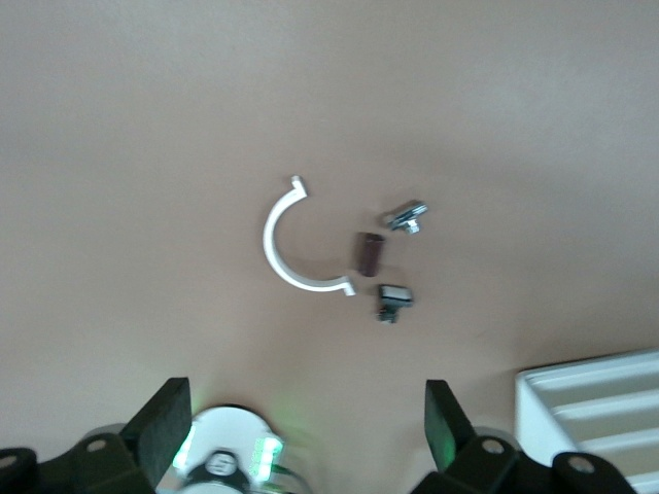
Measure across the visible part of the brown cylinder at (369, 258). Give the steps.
Physical span ≈ 6.6 cm
Edges: (367, 276), (374, 234)
Apparent span = √((374 - 367)² + (276 - 234)²) = 43 px
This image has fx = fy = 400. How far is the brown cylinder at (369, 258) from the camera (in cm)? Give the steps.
Distance from the camera = focal length × physical span / apparent span = 400 × 6.6 / 43 = 61.4 cm
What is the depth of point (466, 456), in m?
0.104
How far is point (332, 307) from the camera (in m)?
0.650
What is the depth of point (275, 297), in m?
0.639
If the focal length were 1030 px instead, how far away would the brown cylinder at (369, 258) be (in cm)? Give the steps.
Distance from the camera = focal length × physical span / apparent span = 1030 × 6.6 / 43 = 158.1 cm
